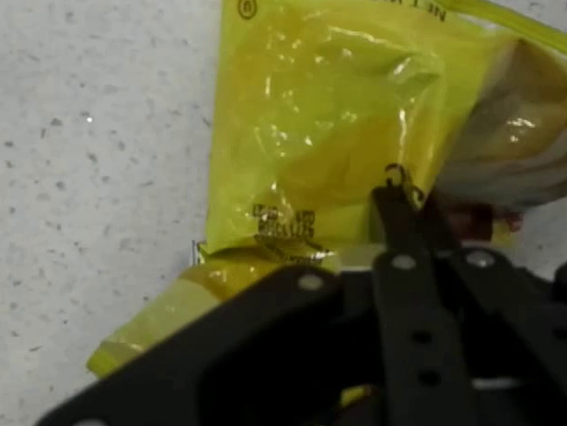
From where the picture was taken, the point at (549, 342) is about 10 centimeters away.
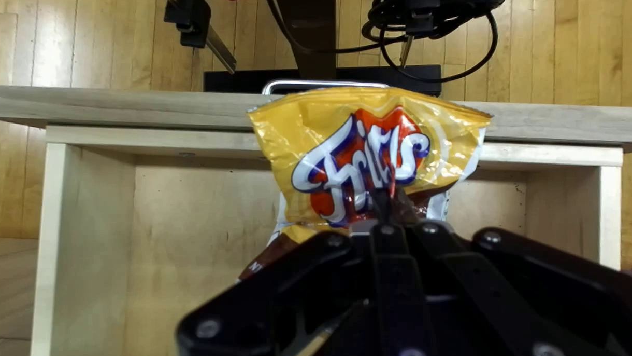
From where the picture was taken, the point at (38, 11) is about 114 centimeters away.
